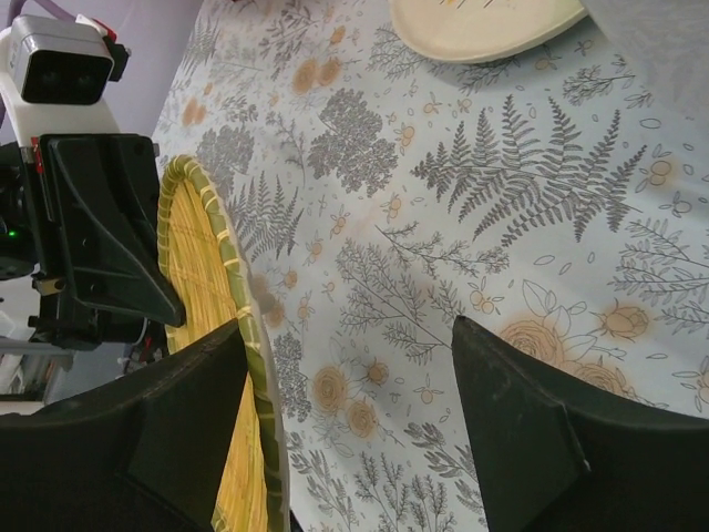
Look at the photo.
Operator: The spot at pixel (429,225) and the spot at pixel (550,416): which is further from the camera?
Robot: The spot at pixel (429,225) lies farther out.
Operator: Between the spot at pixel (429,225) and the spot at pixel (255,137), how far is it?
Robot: Roughly 0.285 m in a straight line.
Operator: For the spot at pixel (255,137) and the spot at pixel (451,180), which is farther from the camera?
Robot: The spot at pixel (255,137) is deeper.
